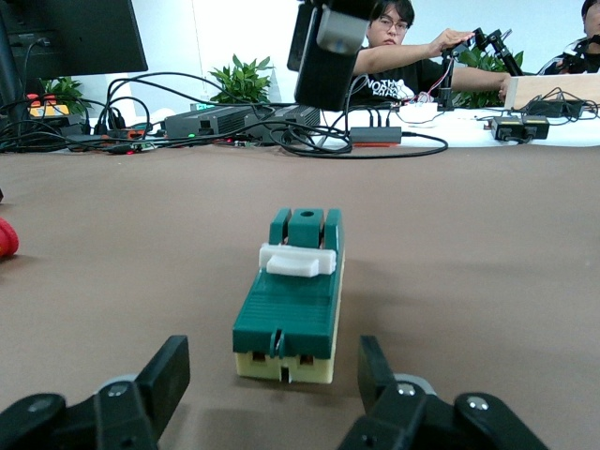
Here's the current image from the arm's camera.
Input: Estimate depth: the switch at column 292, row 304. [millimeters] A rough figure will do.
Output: roughly 172 millimeters
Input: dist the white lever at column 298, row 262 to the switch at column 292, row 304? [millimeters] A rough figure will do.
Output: roughly 20 millimeters
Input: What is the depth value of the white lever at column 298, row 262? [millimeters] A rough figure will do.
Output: roughly 177 millimeters
